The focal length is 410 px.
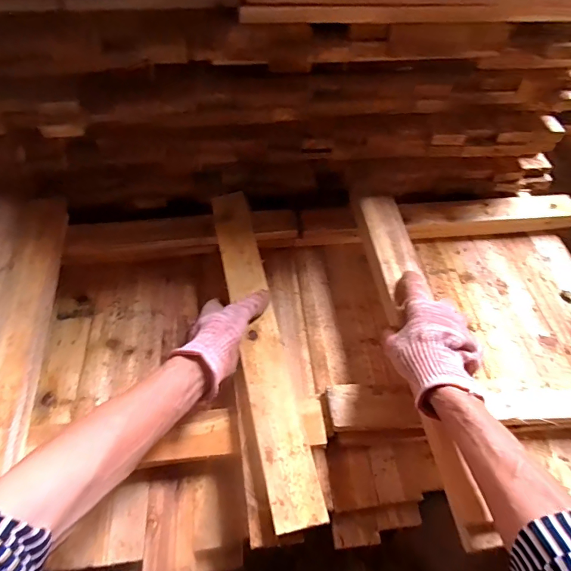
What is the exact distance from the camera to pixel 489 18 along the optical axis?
51.6 centimetres

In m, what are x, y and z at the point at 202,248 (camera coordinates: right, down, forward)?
(-0.135, -0.059, 0.661)

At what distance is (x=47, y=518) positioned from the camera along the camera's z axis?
27.8 centimetres

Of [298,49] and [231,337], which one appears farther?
[298,49]

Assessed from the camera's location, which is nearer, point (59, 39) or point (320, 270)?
point (59, 39)

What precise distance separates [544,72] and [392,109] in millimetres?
226

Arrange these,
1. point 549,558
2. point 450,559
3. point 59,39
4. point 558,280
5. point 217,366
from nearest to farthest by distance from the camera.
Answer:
point 549,558 → point 217,366 → point 59,39 → point 450,559 → point 558,280

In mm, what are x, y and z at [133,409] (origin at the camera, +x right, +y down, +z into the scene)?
(-133, 108, 356)

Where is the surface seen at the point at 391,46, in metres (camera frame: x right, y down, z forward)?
(0.140, -0.315, 0.538)

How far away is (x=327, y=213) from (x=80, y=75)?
1.352ft

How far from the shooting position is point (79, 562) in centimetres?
42.2

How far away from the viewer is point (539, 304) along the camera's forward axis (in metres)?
0.639

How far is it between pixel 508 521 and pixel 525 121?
60.9 cm

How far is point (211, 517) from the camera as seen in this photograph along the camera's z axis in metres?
0.452

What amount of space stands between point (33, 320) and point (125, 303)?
132mm

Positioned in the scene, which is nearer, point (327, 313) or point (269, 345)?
point (269, 345)

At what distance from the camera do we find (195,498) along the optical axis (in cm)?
46.3

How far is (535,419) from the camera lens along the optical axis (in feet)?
1.603

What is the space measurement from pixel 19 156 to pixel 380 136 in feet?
1.794

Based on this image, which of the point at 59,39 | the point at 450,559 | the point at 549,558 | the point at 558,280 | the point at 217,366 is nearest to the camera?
the point at 549,558

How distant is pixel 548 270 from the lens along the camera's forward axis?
67.7cm

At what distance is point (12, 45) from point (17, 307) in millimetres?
318

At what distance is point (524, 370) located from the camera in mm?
564
